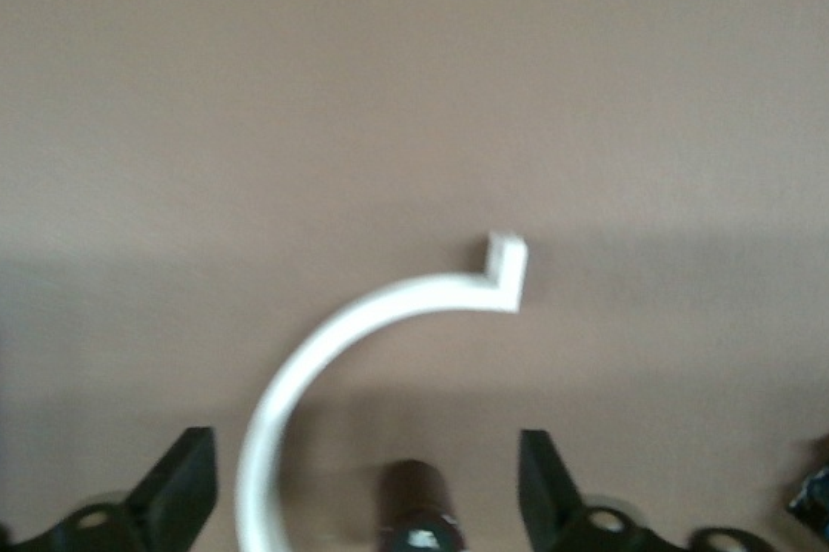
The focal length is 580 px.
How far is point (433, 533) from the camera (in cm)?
17.8
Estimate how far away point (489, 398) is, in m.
0.228
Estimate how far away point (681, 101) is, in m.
0.231
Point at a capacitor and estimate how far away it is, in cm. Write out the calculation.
Position in the image: (421, 546)
Edge pixels: (378, 530), (460, 528)
Apparent size = √((460 - 378)² + (530 - 528)²) = 82 px
Actual size ≈ 2.6 cm
Depth = focal length · actual size / apparent size = 580 · 2.6 / 82 = 18.4 cm
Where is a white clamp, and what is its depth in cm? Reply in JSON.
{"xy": [356, 335], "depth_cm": 20.7}
